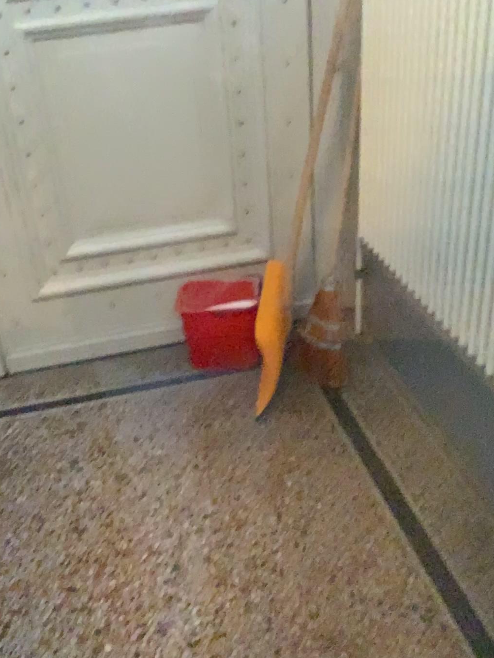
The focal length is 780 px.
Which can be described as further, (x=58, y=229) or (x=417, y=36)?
(x=417, y=36)

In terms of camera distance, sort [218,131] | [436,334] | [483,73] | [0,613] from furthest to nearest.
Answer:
[436,334], [0,613], [483,73], [218,131]

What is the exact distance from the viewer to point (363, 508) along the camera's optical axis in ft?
6.86

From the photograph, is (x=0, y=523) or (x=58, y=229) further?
(x=0, y=523)

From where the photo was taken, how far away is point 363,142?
2.47 meters

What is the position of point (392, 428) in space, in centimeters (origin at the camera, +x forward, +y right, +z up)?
(240, 45, -31)

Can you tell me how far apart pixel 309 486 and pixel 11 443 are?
987 millimetres

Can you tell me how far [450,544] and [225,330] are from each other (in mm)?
1095

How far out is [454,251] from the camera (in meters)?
1.99

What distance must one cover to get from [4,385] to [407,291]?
1.37 m

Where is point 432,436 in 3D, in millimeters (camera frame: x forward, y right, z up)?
(2345, 555, -321)

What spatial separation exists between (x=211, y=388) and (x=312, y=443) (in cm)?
104

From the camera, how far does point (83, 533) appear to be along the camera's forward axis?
212 cm

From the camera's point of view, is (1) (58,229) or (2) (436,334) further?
(2) (436,334)

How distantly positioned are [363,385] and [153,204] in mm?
1675

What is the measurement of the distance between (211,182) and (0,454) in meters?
1.64

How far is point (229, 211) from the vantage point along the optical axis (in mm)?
1121

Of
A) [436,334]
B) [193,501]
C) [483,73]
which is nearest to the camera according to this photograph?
[483,73]

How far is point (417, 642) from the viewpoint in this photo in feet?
5.70

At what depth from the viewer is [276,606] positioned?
183 cm

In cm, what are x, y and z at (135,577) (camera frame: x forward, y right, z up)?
(198, -29, -64)

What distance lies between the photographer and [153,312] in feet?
5.30

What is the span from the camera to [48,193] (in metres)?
1.05
